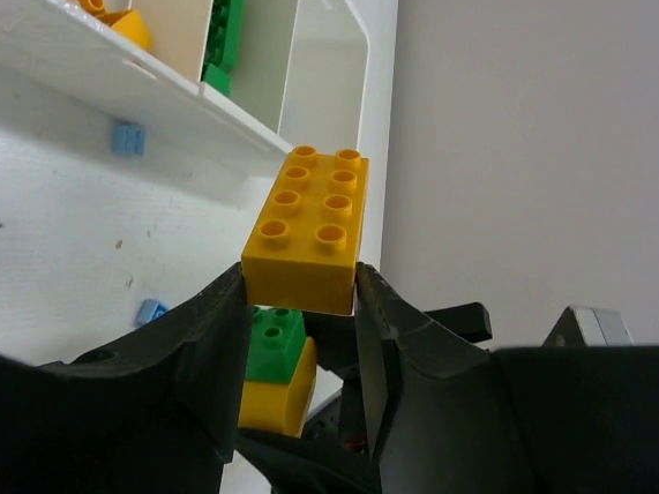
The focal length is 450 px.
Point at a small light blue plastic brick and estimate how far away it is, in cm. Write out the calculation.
Position in the image: (129, 136)
Endpoints: (126, 154), (131, 123)
Size in pixels = √((131 - 126)² + (154 - 123)²) = 31 px
Actual size ≈ 1.9 cm
Depth = focal length × actual size / size in pixels = 450 × 1.9 / 31 = 27.6 cm
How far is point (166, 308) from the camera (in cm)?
30.2
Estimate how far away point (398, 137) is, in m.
0.830
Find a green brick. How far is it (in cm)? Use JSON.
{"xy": [277, 335], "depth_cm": 21.0}
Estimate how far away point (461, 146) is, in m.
0.783
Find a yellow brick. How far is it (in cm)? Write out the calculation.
Position in the image: (300, 252)
Endpoints: (258, 221), (361, 234)
Size in pixels = √((361 - 258)² + (234 - 221)²) = 104 px
Actual size ≈ 3.1 cm
Depth = focal length × actual size / size in pixels = 450 × 3.1 / 104 = 13.4 cm
